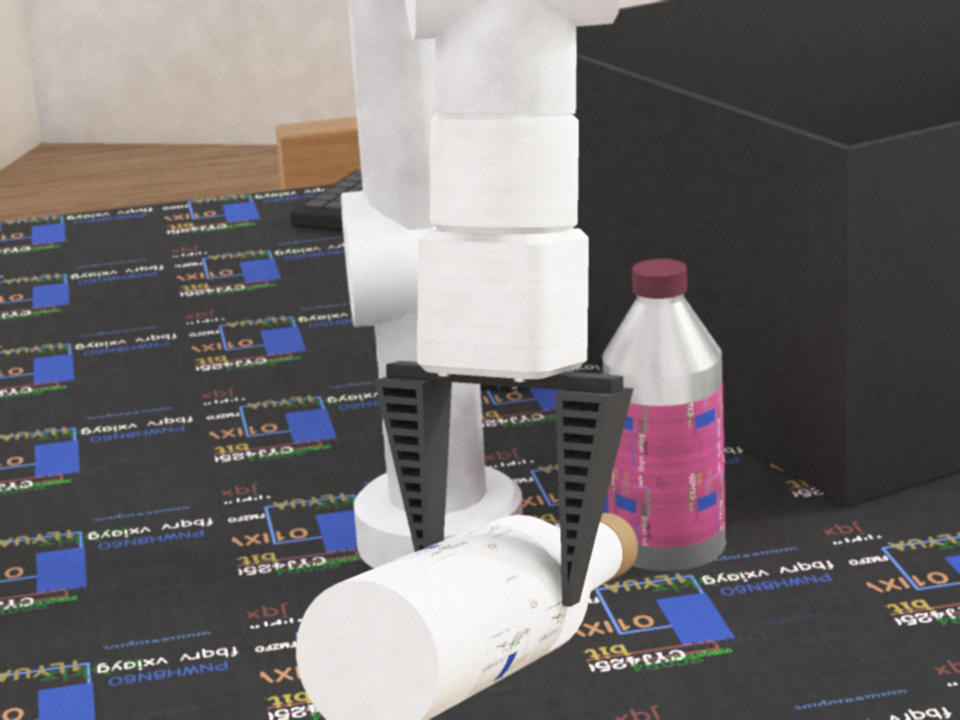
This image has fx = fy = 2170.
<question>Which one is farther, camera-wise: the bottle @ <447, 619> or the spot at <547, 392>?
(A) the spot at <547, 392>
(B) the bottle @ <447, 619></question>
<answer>(A) the spot at <547, 392></answer>
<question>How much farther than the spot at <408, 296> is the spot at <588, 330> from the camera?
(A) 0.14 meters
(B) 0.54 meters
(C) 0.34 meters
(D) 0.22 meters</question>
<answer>(C) 0.34 meters</answer>
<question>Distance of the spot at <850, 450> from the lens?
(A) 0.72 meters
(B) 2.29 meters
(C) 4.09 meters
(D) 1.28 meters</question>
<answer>(D) 1.28 meters</answer>
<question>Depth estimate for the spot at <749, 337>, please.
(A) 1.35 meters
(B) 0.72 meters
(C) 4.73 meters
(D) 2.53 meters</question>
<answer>(A) 1.35 meters</answer>
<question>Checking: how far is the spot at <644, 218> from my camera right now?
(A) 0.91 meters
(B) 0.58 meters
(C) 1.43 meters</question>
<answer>(C) 1.43 meters</answer>
